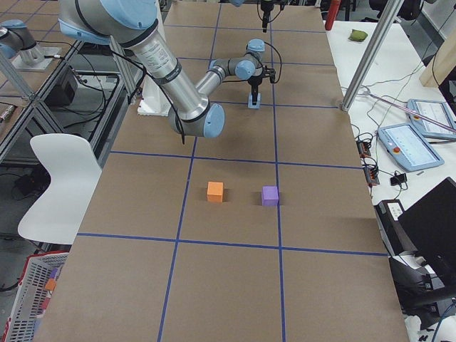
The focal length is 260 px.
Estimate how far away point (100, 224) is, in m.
1.055
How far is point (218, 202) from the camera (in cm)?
111.3
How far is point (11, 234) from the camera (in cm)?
177.1
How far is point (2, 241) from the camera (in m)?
1.757
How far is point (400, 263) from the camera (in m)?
1.032
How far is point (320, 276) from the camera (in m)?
0.945
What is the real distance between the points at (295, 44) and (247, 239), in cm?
143.2
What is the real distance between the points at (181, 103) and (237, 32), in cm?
134.9
